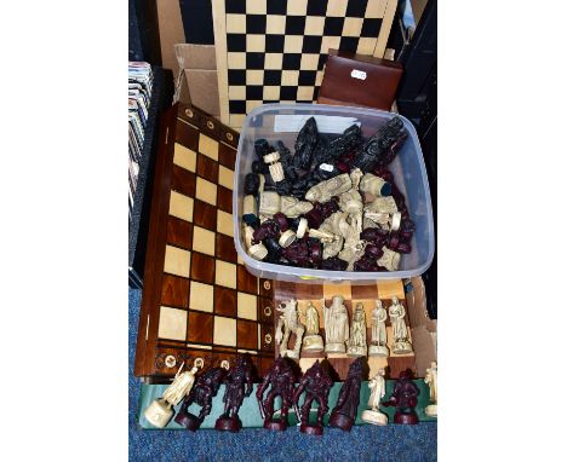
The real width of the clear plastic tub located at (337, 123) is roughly 29cm.
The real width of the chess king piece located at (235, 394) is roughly 3cm.
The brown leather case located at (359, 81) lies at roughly 98cm from the camera.
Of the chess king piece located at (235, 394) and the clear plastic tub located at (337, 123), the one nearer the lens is the chess king piece.
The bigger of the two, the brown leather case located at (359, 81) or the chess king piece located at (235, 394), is the brown leather case.
